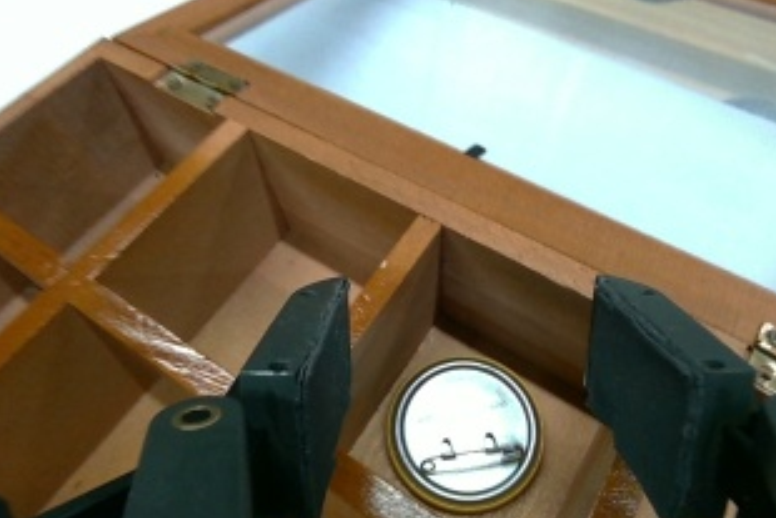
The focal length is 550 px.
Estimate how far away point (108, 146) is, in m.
0.186
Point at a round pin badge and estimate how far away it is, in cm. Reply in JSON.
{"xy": [464, 434], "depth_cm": 14.7}
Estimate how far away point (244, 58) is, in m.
0.171
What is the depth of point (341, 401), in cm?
8.6
